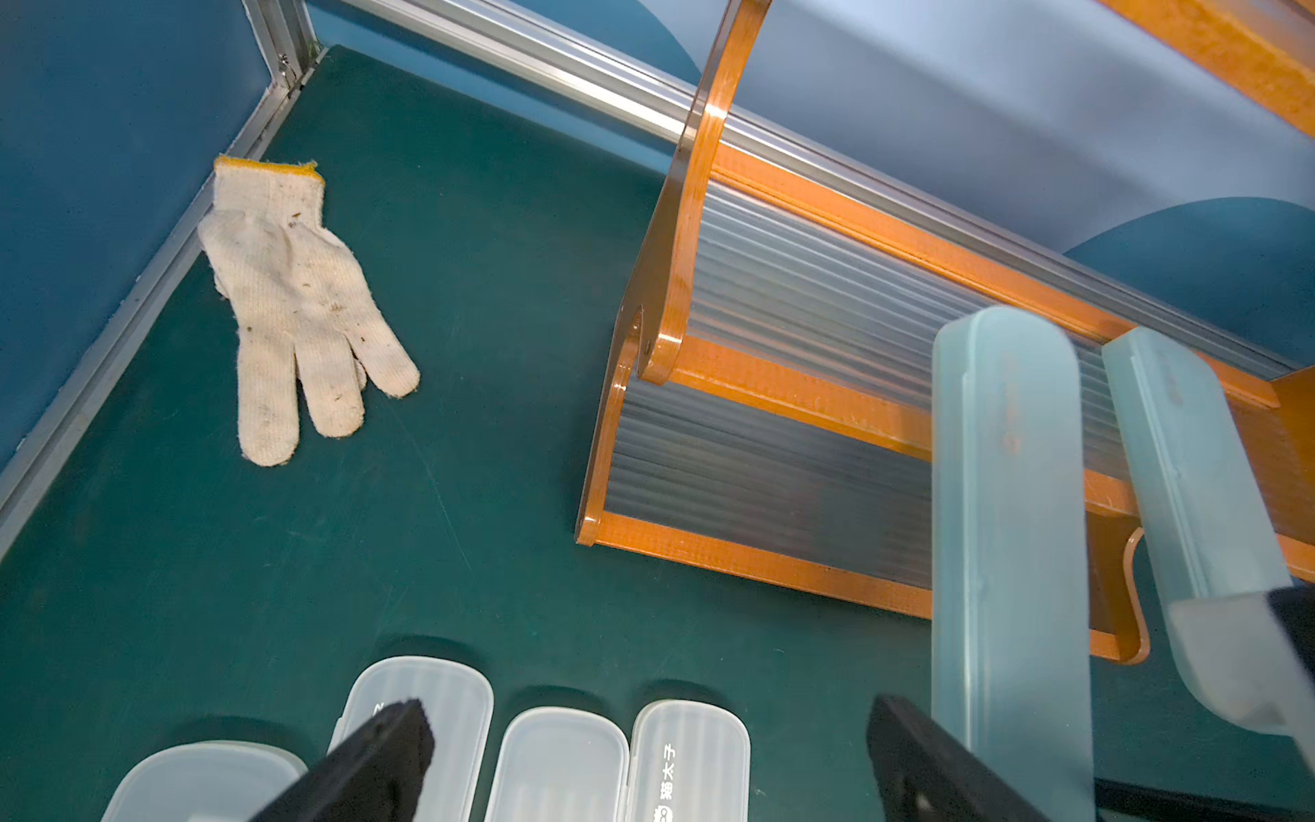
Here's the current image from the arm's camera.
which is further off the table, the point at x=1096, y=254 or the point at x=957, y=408 the point at x=957, y=408
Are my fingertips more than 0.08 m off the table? yes
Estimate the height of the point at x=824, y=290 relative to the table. 0.149 m
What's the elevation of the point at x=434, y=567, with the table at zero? 0.000 m
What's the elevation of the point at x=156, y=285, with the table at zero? 0.000 m
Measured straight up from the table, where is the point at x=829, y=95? 0.107 m
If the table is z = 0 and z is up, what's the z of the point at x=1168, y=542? 0.162 m
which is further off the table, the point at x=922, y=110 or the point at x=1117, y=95 the point at x=1117, y=95
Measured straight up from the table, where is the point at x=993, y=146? 0.123 m
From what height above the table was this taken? 0.313 m
